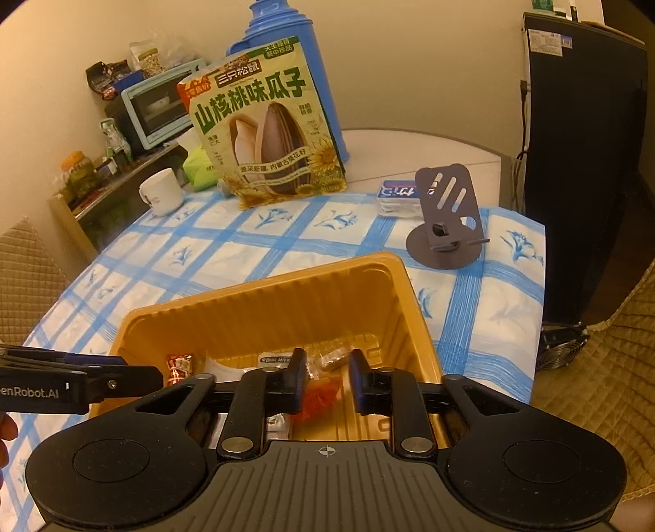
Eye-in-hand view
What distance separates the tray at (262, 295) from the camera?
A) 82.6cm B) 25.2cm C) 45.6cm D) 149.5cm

B)

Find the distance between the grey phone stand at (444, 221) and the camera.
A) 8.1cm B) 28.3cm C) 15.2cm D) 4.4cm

B)

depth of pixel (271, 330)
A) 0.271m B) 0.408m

A)

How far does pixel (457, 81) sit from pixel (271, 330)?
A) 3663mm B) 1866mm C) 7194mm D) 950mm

D)

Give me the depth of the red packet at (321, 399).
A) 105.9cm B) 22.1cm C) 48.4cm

B)

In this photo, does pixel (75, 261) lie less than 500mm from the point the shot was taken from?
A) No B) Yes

A)

